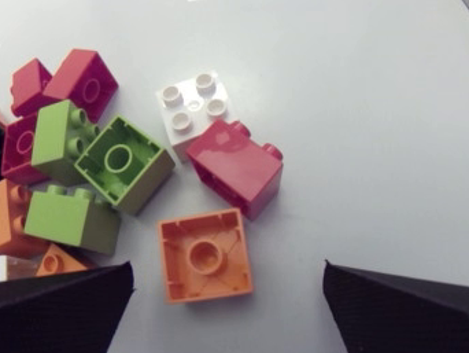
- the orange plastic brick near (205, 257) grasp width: 1.3 inches
